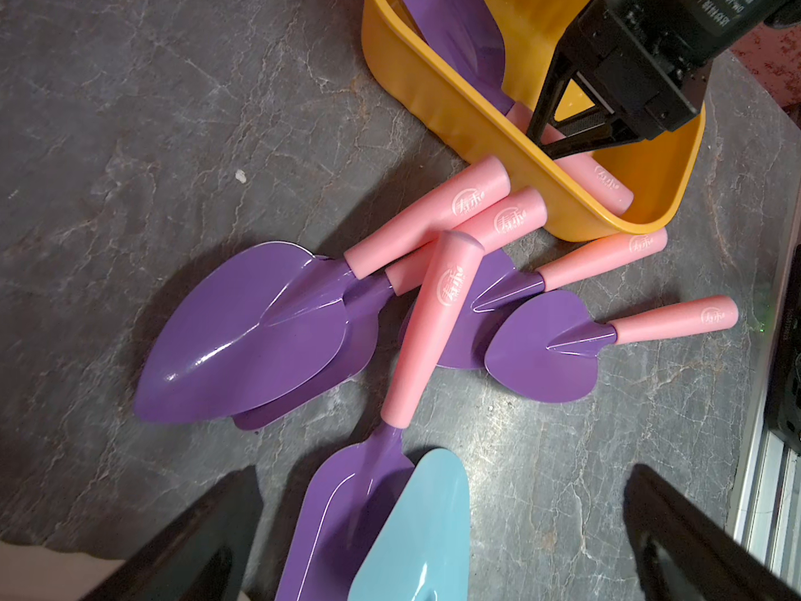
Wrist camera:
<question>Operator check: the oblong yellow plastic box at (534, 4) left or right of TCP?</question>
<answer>right</answer>
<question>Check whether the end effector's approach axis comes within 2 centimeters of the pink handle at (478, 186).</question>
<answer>No</answer>
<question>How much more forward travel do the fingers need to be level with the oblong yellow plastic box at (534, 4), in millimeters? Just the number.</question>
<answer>301</answer>
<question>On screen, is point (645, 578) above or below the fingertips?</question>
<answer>Below</answer>
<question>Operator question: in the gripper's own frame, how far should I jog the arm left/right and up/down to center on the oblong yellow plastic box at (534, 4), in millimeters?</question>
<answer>78 right, then 131 up</answer>
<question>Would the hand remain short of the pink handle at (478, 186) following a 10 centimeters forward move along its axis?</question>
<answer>Yes</answer>
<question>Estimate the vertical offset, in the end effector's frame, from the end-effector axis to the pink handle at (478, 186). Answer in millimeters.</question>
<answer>31 up</answer>
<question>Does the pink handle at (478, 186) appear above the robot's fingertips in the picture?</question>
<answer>Yes</answer>
